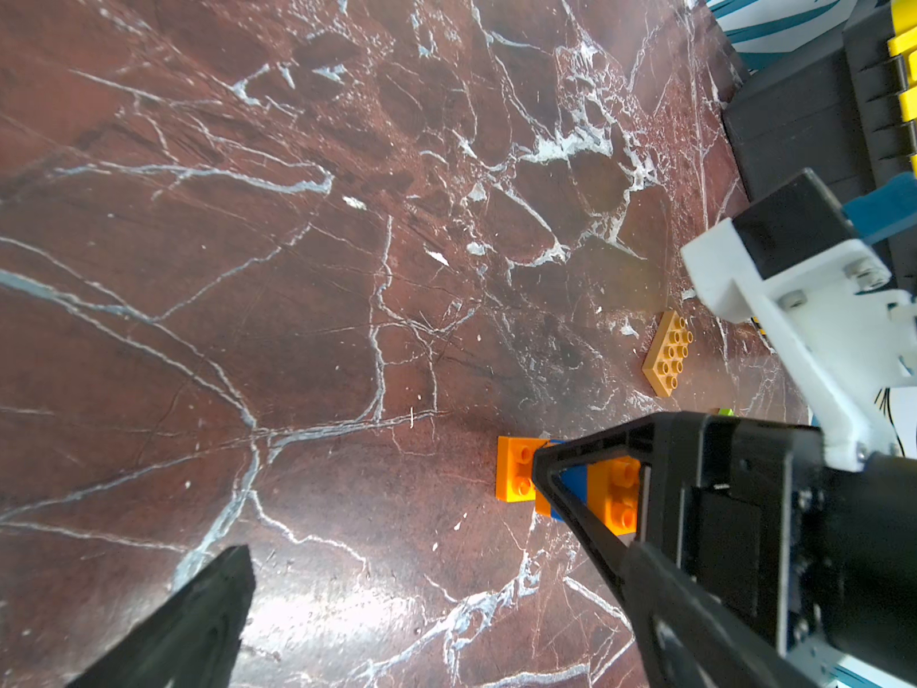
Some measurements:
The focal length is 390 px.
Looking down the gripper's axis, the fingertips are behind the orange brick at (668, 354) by 8.2 in.
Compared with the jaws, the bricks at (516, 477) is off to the right.
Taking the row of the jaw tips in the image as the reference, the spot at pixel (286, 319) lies above it.
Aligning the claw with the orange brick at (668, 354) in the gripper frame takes 7.4 in right and 2.3 in down.
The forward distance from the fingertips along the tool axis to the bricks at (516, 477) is 3.7 in.
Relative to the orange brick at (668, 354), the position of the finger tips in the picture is lower.
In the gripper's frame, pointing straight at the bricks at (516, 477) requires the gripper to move down.
